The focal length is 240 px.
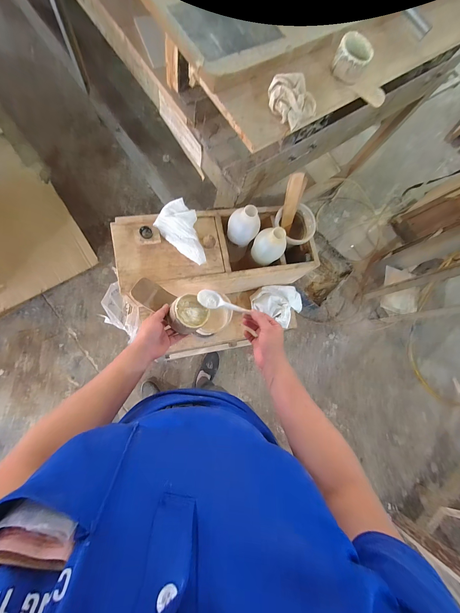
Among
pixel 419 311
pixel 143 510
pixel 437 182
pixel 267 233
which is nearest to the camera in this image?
pixel 143 510

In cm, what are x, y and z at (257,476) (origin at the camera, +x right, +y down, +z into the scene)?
(2.6, 16.4, 23.3)

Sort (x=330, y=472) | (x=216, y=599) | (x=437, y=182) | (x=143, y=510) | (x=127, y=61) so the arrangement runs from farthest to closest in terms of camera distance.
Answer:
(x=437, y=182), (x=127, y=61), (x=330, y=472), (x=143, y=510), (x=216, y=599)

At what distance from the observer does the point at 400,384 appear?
1553mm

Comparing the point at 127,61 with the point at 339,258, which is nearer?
the point at 127,61

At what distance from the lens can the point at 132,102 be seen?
1376 mm

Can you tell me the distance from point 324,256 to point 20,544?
1.573m

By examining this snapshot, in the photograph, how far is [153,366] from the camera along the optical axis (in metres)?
1.253

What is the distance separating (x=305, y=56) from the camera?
55.3 cm

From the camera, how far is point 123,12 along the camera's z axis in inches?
25.54

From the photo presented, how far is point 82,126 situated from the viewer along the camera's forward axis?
1.402m

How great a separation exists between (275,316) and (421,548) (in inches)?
56.87

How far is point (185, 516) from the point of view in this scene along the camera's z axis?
169 mm

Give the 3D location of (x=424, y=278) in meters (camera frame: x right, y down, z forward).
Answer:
(0.885, -0.128, 1.091)

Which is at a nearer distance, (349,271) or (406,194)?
(349,271)

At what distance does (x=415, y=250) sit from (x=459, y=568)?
58.77 inches

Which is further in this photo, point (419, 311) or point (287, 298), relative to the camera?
point (419, 311)

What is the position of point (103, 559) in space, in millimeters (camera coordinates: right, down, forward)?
(-74, 148, 140)

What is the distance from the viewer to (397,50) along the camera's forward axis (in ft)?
2.023

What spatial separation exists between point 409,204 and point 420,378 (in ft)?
3.844

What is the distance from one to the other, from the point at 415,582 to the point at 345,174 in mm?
1723

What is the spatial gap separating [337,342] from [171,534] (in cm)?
150.0

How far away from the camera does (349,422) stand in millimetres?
1414
